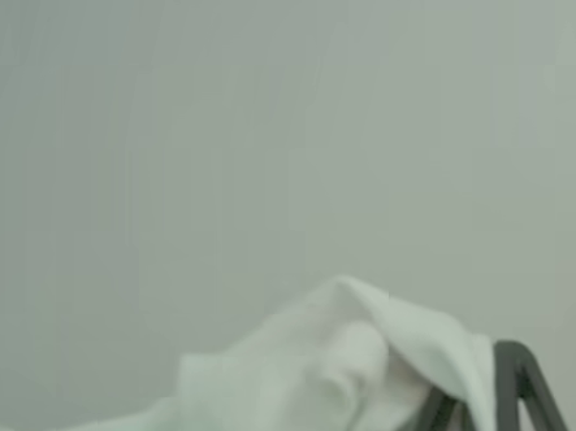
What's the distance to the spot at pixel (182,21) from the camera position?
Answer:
0.408 meters, roughly.
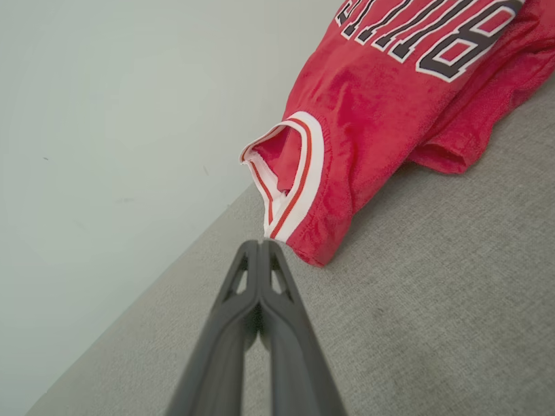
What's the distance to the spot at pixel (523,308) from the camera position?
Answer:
0.153 meters, roughly.
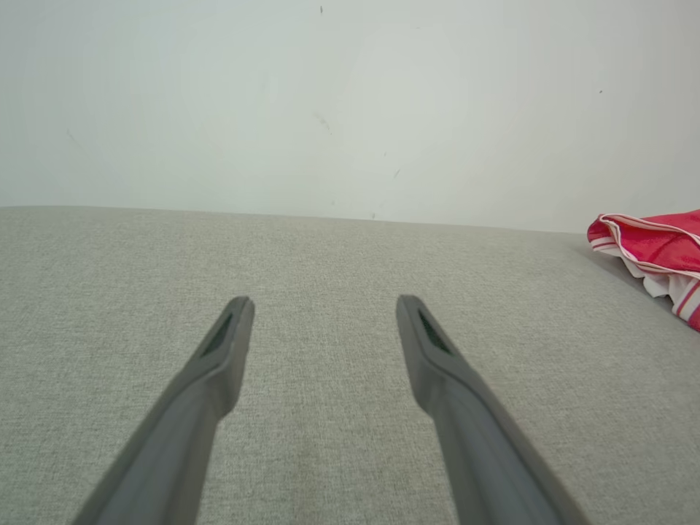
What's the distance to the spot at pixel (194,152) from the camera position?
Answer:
0.589 meters, roughly.
